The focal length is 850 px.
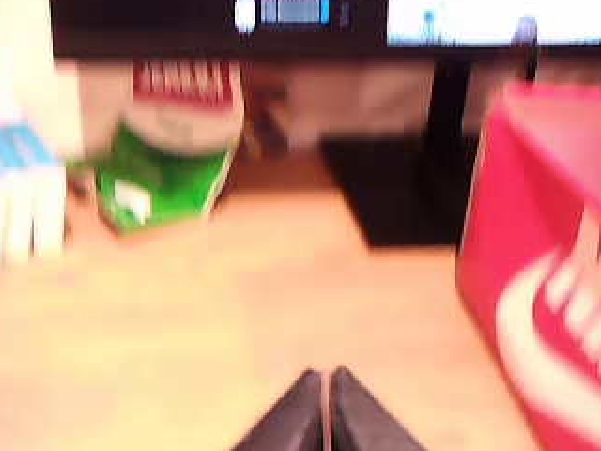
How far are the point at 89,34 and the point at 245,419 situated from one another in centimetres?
24.1

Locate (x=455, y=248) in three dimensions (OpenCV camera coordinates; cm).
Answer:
(9.7, 1.5, 53.1)

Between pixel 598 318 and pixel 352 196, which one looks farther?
pixel 352 196

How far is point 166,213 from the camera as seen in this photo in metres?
0.545

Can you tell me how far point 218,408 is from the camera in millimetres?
390

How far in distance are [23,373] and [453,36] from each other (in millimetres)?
307

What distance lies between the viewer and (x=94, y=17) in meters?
0.480

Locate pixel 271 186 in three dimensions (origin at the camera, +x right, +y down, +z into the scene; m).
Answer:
(-0.021, -0.028, 0.603)

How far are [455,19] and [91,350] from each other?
281mm

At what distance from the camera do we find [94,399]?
1.289 feet

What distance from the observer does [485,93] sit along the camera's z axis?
68.4 centimetres

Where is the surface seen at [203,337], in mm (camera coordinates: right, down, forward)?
(-50, 58, 440)

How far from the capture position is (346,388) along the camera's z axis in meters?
0.123

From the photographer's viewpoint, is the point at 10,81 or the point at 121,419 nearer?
the point at 121,419

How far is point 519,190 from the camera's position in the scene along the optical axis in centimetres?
40.2

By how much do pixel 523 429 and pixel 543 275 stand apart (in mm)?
71

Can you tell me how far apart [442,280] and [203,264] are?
141 millimetres

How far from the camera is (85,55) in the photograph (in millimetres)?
491

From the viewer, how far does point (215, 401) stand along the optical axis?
394 millimetres

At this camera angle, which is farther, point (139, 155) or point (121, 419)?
point (139, 155)

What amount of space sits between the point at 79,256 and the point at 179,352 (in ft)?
0.385
